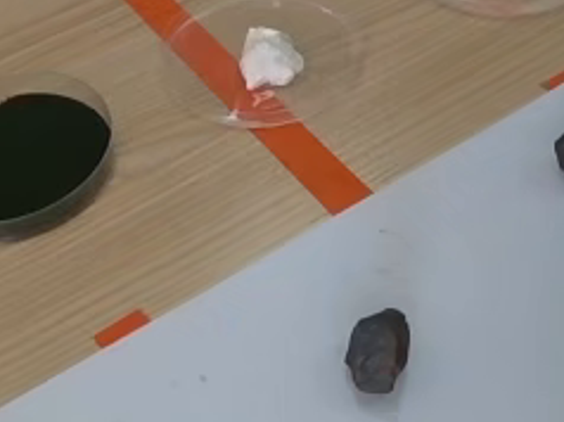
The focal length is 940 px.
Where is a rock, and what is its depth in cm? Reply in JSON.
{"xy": [380, 337], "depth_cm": 30.8}
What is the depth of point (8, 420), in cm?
31.5
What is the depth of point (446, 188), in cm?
37.4
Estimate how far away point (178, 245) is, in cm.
36.4
